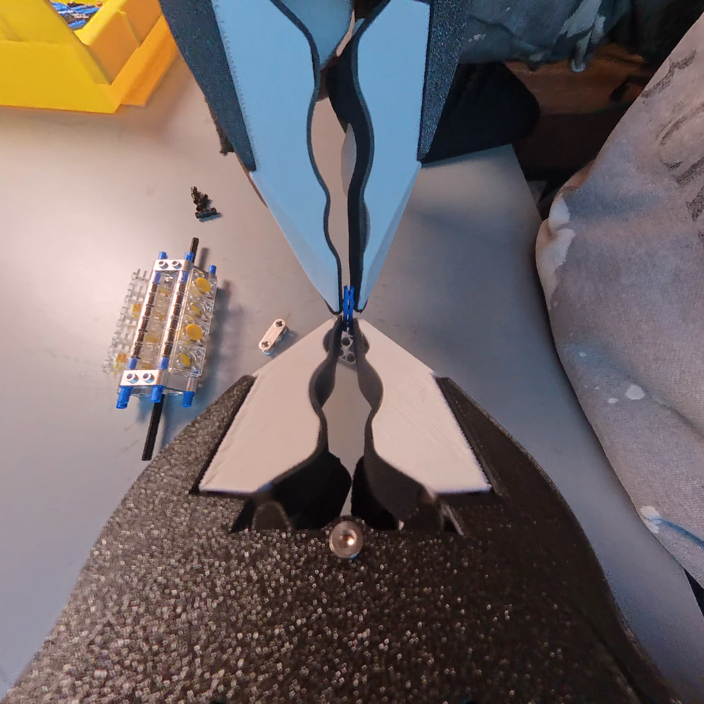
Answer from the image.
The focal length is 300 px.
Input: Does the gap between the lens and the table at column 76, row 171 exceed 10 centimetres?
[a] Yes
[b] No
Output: a
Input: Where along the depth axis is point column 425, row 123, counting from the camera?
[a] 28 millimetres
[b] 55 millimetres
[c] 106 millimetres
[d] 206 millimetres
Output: c
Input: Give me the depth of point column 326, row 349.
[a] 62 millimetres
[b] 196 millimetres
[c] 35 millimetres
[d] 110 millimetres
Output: d
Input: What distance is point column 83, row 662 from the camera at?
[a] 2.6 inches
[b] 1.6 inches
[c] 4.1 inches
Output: b
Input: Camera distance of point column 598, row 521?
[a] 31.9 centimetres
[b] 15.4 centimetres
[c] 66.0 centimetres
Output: b
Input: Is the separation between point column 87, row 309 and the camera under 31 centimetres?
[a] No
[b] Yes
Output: b
